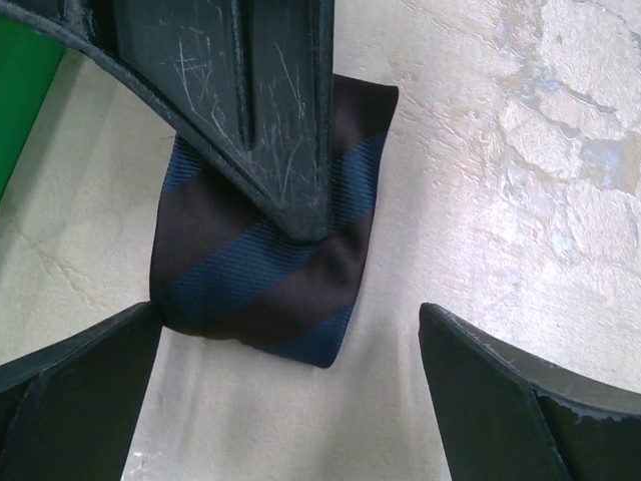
what's the real distance the spot at (552, 56) to the spot at (8, 451)
(in centimetres) A rough figure will do. Return JSON. -> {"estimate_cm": 25}
Distance of the spot at (475, 166) from camera < 50cm? Return JSON. -> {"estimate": true}
Need depth of the spot at (183, 449) from the camera. (in centimetres) A rough figure will do. Return JSON. -> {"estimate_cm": 16}
What depth does the camera see the spot at (514, 199) at (centimetres)? A rough figure will do. Return JSON. -> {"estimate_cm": 19}
What distance is the spot at (552, 56) from the camera at (centimetres)? A rough figure will do. Return JSON. -> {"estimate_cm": 21}
dist the spot at (156, 305) to the spot at (427, 270) (centimetres)? A rough figure will do. Return JSON. -> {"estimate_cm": 11}
